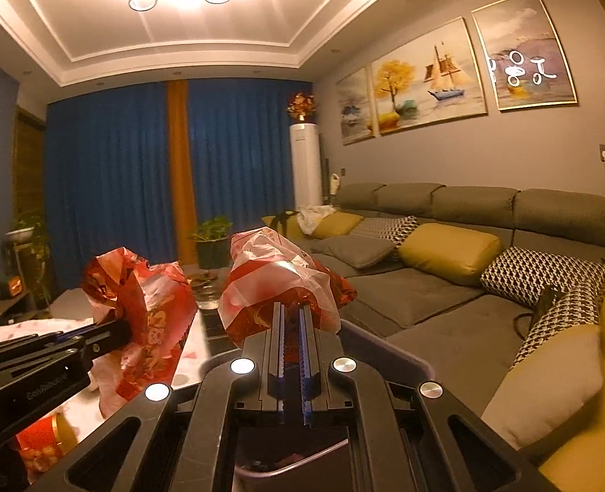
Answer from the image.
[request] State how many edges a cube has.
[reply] 12
[request] How far does the spot at 267,175 lie from the point of view of this shot (meters)?
[reply] 3.326
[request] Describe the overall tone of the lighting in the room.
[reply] Warm indoor lighting
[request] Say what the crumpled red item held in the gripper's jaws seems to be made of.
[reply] Thin plastic
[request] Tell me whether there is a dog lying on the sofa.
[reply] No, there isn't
